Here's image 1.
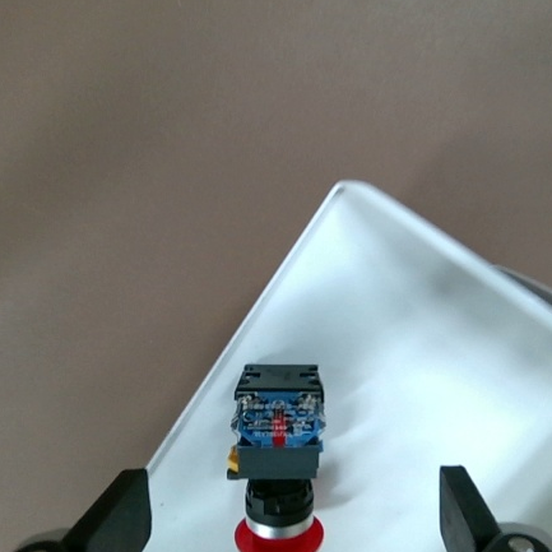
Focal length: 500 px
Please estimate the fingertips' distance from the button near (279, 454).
3.1 centimeters
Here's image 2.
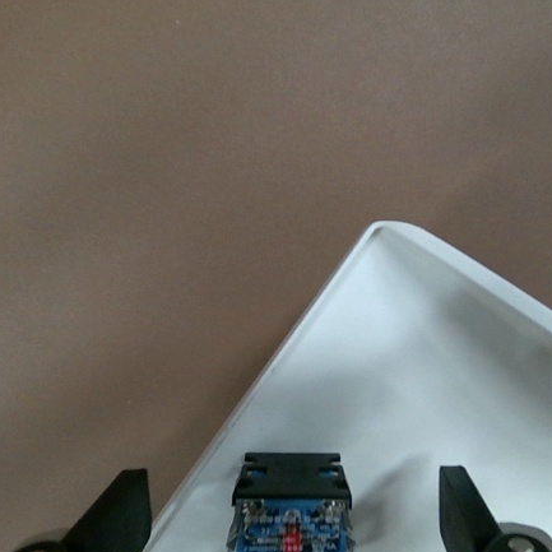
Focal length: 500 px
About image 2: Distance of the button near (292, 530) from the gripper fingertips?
2.4 centimeters
